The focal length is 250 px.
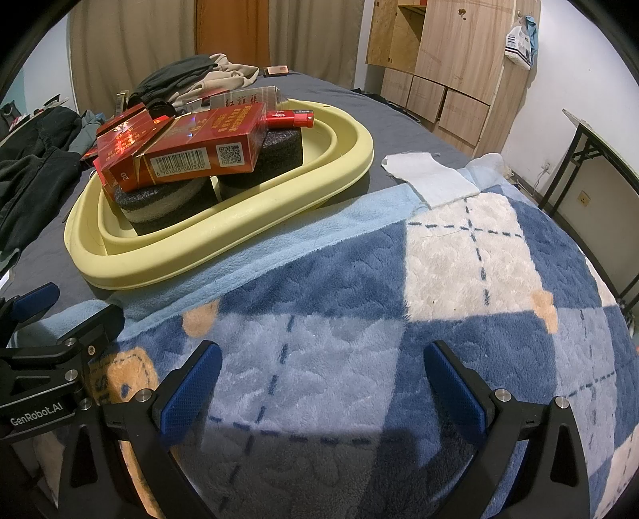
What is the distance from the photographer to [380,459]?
7.3 cm

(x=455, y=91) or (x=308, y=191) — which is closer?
(x=308, y=191)

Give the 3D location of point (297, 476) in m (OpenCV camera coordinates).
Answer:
(-0.008, 0.074, 0.069)

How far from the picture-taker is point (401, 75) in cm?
136.9

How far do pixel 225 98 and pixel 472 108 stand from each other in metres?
1.582

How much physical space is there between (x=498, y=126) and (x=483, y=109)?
0.193 meters

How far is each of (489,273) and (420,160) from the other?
0.424ft

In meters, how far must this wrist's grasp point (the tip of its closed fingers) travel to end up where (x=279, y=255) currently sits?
0.052

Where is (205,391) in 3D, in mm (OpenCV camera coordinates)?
(-45, 45, 82)

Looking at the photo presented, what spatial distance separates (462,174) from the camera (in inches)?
7.47

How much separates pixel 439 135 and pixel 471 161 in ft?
5.226

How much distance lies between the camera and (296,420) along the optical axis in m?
0.083

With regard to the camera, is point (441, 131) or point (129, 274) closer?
point (129, 274)

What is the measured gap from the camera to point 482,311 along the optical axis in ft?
0.358

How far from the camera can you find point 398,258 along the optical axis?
13.1cm

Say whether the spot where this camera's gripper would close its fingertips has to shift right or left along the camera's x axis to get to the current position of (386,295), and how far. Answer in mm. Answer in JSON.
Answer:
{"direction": "right", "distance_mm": 30}

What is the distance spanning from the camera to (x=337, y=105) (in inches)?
12.16

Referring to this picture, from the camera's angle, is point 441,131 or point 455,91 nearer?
point 455,91

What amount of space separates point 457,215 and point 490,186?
0.077 meters

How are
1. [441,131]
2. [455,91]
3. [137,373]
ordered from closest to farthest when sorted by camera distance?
[137,373] → [455,91] → [441,131]

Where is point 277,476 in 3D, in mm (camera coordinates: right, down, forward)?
(-16, 74, 69)

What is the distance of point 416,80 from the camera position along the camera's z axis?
1.286 meters

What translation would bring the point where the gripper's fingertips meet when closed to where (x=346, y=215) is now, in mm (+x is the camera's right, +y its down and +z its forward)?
(15, -72, 19)

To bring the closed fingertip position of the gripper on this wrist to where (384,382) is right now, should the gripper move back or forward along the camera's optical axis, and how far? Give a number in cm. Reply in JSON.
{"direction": "back", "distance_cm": 3.7}

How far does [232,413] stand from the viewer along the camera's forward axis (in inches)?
3.29

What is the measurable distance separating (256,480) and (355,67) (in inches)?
90.33

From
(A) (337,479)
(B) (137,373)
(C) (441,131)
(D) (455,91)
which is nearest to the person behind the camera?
(A) (337,479)
